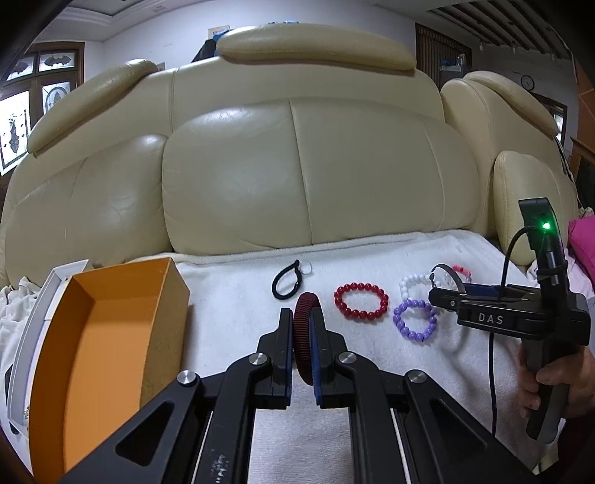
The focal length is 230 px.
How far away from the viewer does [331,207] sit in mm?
334

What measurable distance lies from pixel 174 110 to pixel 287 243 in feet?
1.313

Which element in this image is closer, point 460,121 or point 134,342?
point 134,342

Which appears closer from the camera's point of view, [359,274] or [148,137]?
[359,274]

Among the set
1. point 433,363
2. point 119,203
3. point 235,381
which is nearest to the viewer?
point 235,381

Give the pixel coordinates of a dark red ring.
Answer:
(303, 337)

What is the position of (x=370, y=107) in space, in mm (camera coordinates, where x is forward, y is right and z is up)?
(360, 142, 288)

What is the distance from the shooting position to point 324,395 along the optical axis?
0.203 feet

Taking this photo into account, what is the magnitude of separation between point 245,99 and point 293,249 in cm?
33.3

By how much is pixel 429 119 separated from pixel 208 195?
49.8cm

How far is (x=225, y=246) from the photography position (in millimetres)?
341

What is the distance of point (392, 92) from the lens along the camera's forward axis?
41.9 centimetres

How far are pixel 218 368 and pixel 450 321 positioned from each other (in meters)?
0.271

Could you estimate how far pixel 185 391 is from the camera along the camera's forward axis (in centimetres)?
5.5

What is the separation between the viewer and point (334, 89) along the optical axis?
399 millimetres

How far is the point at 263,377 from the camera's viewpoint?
0.070m

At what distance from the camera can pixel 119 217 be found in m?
0.317

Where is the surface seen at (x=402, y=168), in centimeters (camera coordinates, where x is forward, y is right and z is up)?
(34.6, 18.2, 15.2)
